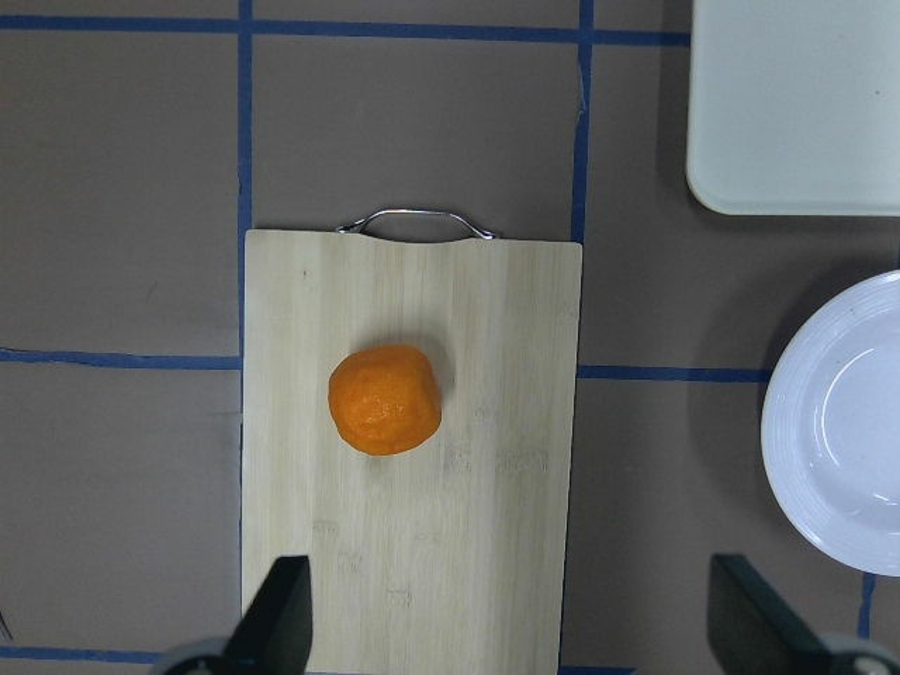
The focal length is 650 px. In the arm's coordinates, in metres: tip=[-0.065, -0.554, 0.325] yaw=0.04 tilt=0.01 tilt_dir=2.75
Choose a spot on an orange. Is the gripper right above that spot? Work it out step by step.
Orange: at (383, 387)
Where the gripper would land: (475, 374)
Error right in the image: about -0.060 m
Error up in the image: about 0.001 m
Image right, in the arm's axes = (cos(yaw), sin(yaw)) = (cos(0.04), sin(0.04)) = (0.999, 0.040)
Image up, in the arm's axes = (-sin(yaw), cos(yaw)) = (-0.040, 0.999)
Move = error right * image right + error up * image up = -0.060 * (0.999, 0.040) + 0.001 * (-0.040, 0.999) = (-0.060, -0.001) m
Target = tip + move = (-0.065, -0.554) + (-0.060, -0.001) = (-0.125, -0.555) m
Length of the move = sqrt((-0.060)^2 + (-0.001)^2) = 0.060 m
Lined up (within 0.02 m)? 0.060 >= 0.02, so no
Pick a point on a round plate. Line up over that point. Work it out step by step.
Round plate: at (833, 397)
Where the gripper would land: (475, 374)
Error right in the image: about 0.266 m
Error up in the image: about -0.022 m
Image right, in the arm's axes = (cos(yaw), sin(yaw)) = (cos(0.04), sin(0.04)) = (0.999, 0.040)
Image up, in the arm's axes = (-sin(yaw), cos(yaw)) = (-0.040, 0.999)
Move = error right * image right + error up * image up = 0.266 * (0.999, 0.040) + (-0.022) * (-0.040, 0.999) = (0.267, -0.011) m
Target = tip + move = (-0.065, -0.554) + (0.267, -0.011) = (0.202, -0.565) m
Length of the move = sqrt(0.267^2 + (-0.011)^2) = 0.267 m
Lined up before the move (within 0.02 m)? 0.267 >= 0.02, so no
